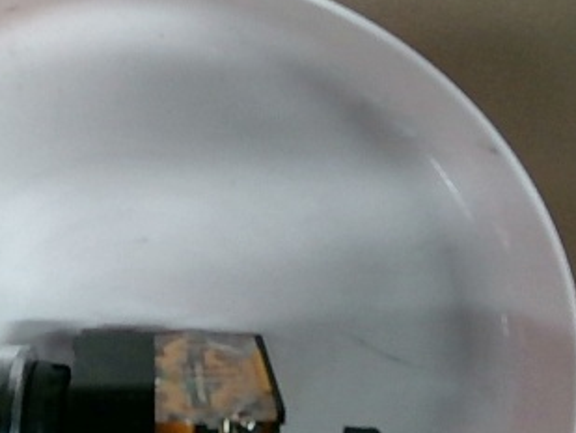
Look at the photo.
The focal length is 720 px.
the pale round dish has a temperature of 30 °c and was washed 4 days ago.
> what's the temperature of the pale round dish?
the dish's temperature is 30 °c.
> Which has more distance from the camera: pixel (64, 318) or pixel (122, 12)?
pixel (64, 318)
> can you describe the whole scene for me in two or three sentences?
a pale, glossy round dish with a slight pinkish tint fills most of the view, with a plain brown surface showing past its rim at the top right. at the bottom left there's a dark boxy object with a worn orange and grey patch, next to a silvery part at the edge. a small dark bit also pokes up from the bottom edge, and the picture is a little blurry.
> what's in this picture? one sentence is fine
a blurry close-up of a shiny, pale round plate or dish on a brown surface, with a black and orange boxy object at the bottom left.
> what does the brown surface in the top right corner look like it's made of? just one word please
cardboard
